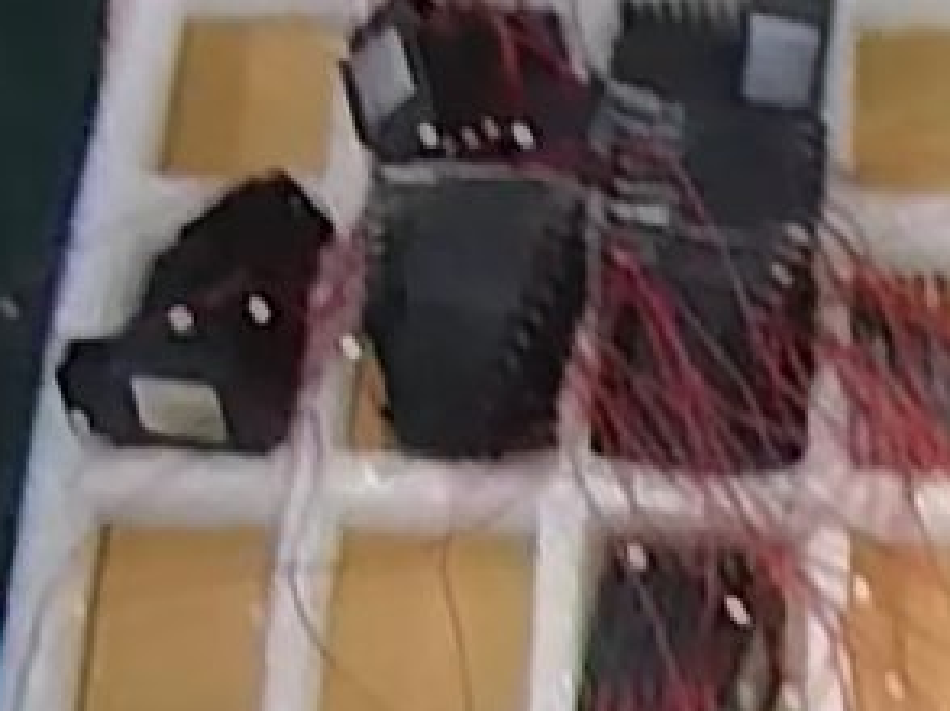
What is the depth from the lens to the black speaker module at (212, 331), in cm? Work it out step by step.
Edges: (254, 177), (254, 456)
Actual size parallel to the image plane ≈ 5.2 cm
Size in the image = 456 − 177 = 279 px
Focal length ≈ 2000 px
Distance from the camera = focal length × actual size ÷ size in the image = 2000 × 5.2 ÷ 279 = 37.3 cm
